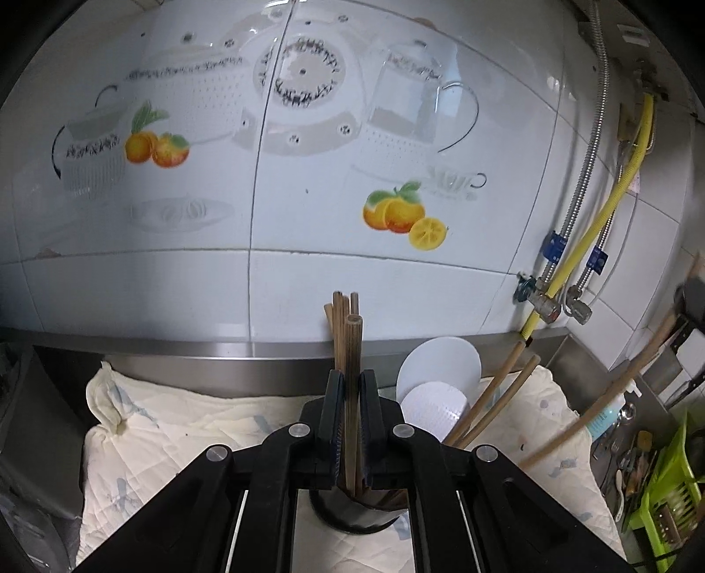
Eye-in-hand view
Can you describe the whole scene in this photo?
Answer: A black gripper reaches over a kitchen counter covered with a pale quilted cloth, where a container holds wooden sticks and round white items sit nearby. Behind it is a white tiled wall decorated with pictures of fruit and kitchenware. On the right are a yellow hose, metal hoses and a green rack near some utensils.
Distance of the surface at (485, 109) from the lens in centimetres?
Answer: 20.1 cm or so.
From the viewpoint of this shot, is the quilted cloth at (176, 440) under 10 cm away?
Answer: No.
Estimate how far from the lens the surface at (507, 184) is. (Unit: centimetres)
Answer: Somewhere near 25.9 cm.
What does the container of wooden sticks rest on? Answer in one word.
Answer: Cloth
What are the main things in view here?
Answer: There are wooden sticks in a container, round white items, a quilted cloth, a tiled wall, yellow and metal hoses, utensils, a green rack and a black gripper.
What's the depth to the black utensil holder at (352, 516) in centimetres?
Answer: 19.1 cm, roughly.
